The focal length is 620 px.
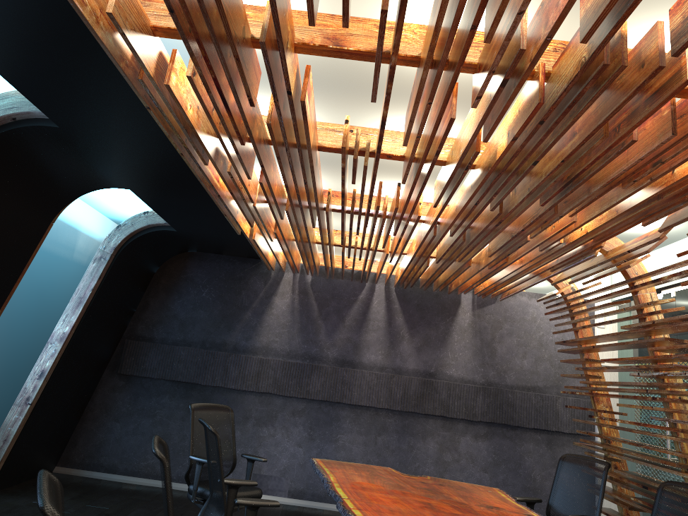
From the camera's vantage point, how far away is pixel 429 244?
5.96m

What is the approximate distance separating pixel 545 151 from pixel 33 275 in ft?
22.8

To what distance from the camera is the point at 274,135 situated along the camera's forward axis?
3.58m

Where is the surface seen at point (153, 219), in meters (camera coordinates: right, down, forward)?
(-2.28, -0.46, 7.45)

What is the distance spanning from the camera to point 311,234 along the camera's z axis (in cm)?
665

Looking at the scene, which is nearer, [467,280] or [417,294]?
[467,280]

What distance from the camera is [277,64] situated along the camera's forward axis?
2.91m

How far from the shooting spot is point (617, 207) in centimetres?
429

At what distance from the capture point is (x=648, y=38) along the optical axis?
2.42 meters

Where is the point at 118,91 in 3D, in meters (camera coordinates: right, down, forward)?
(-1.32, -0.97, 3.52)

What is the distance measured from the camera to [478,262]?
273 inches

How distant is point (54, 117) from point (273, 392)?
5442 millimetres

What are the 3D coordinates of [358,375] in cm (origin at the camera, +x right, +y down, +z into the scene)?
(20, 157, 875)

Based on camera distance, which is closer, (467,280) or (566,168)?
(566,168)

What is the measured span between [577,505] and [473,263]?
103 inches

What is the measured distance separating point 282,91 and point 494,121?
1.11m

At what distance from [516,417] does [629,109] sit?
21.3 ft

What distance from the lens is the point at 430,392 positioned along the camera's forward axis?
8719 millimetres

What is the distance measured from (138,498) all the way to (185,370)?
165 centimetres

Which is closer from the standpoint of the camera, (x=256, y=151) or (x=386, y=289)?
(x=256, y=151)

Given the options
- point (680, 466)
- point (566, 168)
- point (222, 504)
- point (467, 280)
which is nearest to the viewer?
point (566, 168)

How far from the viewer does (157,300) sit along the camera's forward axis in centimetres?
894

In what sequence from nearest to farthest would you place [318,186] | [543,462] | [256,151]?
[256,151] → [318,186] → [543,462]
